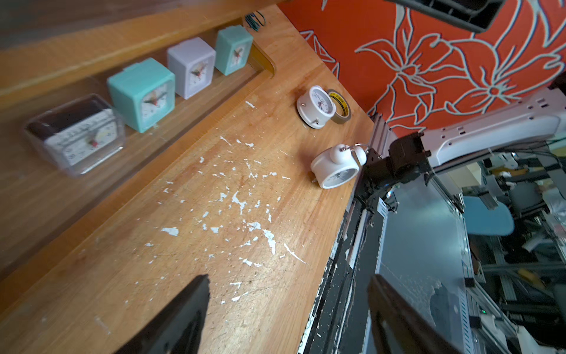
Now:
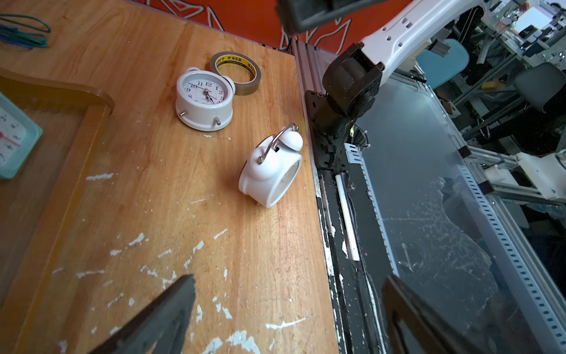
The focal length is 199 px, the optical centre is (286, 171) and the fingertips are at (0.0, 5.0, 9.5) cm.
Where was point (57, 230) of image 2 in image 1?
[230, 110]
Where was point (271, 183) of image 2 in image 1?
[335, 168]
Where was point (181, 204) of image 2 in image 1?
[275, 147]
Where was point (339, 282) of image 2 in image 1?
[334, 268]
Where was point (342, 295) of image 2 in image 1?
[331, 276]
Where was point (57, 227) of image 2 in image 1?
[230, 109]
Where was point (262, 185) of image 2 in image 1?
[330, 166]
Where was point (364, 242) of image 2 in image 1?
[361, 261]
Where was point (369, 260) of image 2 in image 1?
[359, 274]
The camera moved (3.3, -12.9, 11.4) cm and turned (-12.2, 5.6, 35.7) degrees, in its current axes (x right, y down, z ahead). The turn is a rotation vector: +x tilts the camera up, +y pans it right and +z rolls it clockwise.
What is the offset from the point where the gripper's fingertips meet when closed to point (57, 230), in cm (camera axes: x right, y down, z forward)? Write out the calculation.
In image 1: (230, 110)
Lens distortion: small, but non-square pixels can throw off triangulation
Depth ≈ 18.5 cm
Right of the camera ≈ -21.4 cm
Down from the camera ≈ 5.2 cm
From the fingertips = (right, down, depth) - fingertips = (-21.4, 5.2, 18.5) - (0.0, 5.0, 9.5) = (-21.4, 0.2, 9.0) cm
Between the fingers? no
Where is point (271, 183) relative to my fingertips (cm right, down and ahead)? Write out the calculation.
In image 1: (335, 168)
Lens distortion: small
Without the rotation = (335, 168) rotated by (12.2, -5.6, -35.7) degrees = (293, 105)
Shift in y = 105 - 183 = -78 px
Pixels from centre = 105 - 171 = -66 px
Depth = (focal length × move down - pixels from centre × move ahead) / shift = (199 × (-12.9) - (-66) × 11.4) / (-78) = (-2567.1 - (-752.4)) / (-78) = -1814.7 / (-78) = 23.3 cm
Right of the camera = (x - centre x) × depth / focal length = (271 - 286) × 23.3 / 199 = -1.8 cm
Down from the camera = (y - centre y) × depth / focal length = (183 - 171) × 23.3 / 199 = 1.4 cm
From the fingertips = (right, down, depth) - fingertips = (-1.8, 1.4, 23.3) - (0.0, 5.0, 9.5) = (-1.8, -3.6, 13.8) cm
Between the fingers? no
